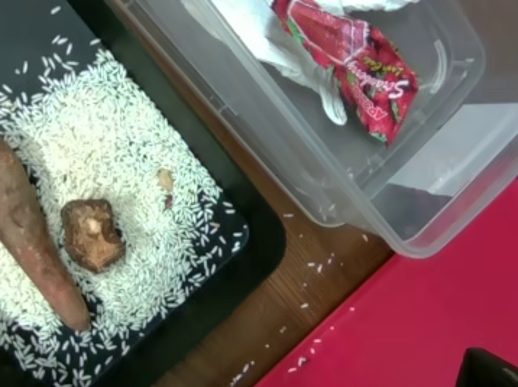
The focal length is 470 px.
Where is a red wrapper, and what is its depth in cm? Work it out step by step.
Pixel: (349, 46)
Edge pixels: (329, 67), (377, 29)
Size in the image = √((377 − 329)² + (67 − 29)²) = 61 px
Actual size ≈ 3.8 cm
Depth = focal length × actual size / size in the image = 470 × 3.8 / 61 = 29.3 cm
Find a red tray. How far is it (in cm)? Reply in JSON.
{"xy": [510, 296], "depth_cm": 39.3}
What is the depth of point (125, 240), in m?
0.29
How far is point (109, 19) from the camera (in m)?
0.26
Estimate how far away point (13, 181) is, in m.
0.25
